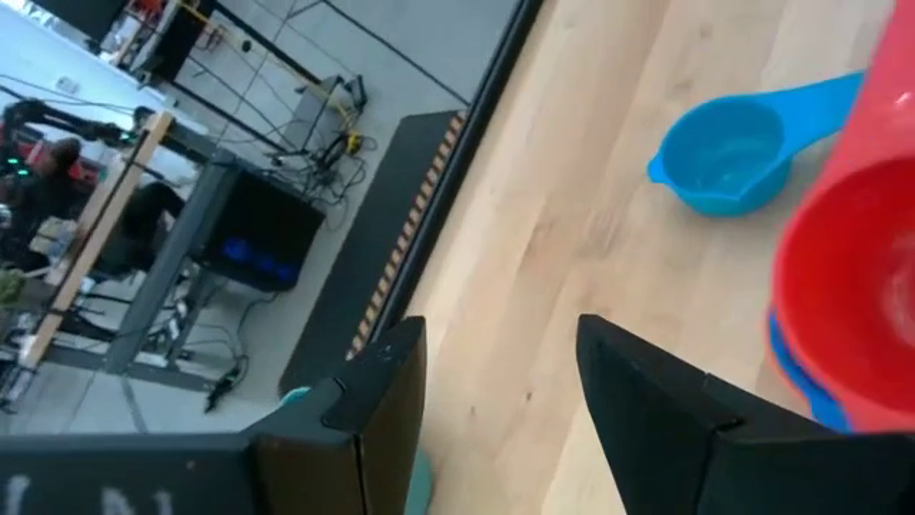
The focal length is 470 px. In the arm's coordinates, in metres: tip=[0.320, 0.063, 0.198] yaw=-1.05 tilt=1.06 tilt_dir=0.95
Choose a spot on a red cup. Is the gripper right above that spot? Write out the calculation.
Red cup: at (855, 286)
Going straight down, the gripper lands at: (709, 462)
Offset right in the picture: about 0.081 m
Offset up in the picture: about 0.039 m
Picture right, in the arm's axes = (cos(yaw), sin(yaw)) = (cos(-1.05), sin(-1.05)) = (0.498, -0.867)
Picture up, in the arm's axes = (-sin(yaw), cos(yaw)) = (0.867, 0.498)
Move = offset right * picture right + offset up * picture up = 0.081 * (0.498, -0.867) + 0.039 * (0.867, 0.498) = (0.074, -0.051) m
Goal = tip + move = (0.320, 0.063) + (0.074, -0.051) = (0.394, 0.012) m
Distance to move = sqrt(0.074^2 + (-0.051)^2) = 0.090 m
Lined up (within 0.02 m)? 0.090 >= 0.02, so no
